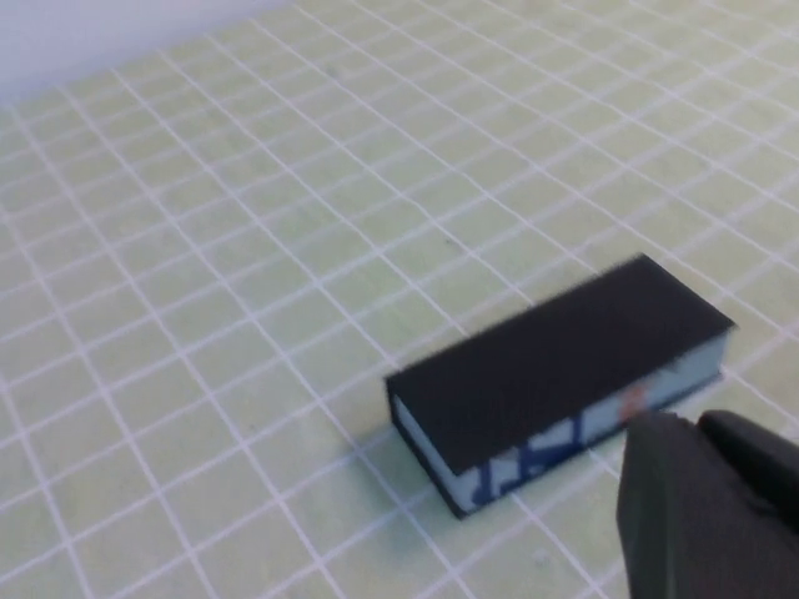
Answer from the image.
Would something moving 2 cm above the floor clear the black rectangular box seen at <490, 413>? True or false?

false

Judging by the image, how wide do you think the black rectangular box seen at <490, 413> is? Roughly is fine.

8 cm

